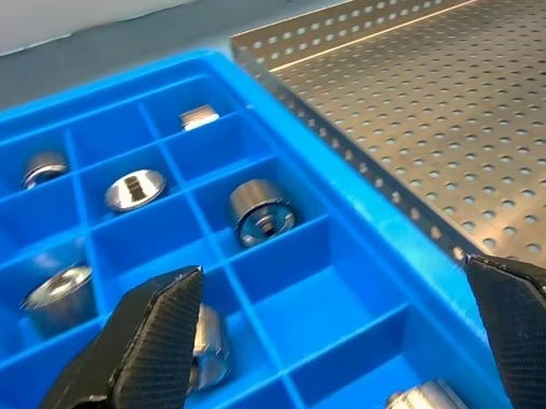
**Question:** Who is nearer to the camera, the spot at pixel (384, 117) or the spot at pixel (414, 257)? Use a full sentence.
**Answer:** The spot at pixel (384, 117) and the spot at pixel (414, 257) differ in depth, and the closer of them is the spot at pixel (414, 257).

**Question:** Are the camera and the spot at pixel (303, 159) more than 0.15 m apart?
**Answer:** yes

**Question:** Could you tell me how far apart the spot at pixel (384, 117) and the spot at pixel (303, 159) really are? Round it. Use a full sentence.
**Answer:** The distance separating the spot at pixel (384, 117) and the spot at pixel (303, 159) is roughly 0.17 m.

**Question:** Need depth of the spot at pixel (420, 150) from the camera. Round it. Use a full sentence.
**Answer:** The distance from the camera to the spot at pixel (420, 150) is 0.29 m.

**Question:** The spot at pixel (40, 303) is how far from the camera? Round it. Use a full sentence.
**Answer:** From where the picture was taken, the spot at pixel (40, 303) is about 0.19 m away.

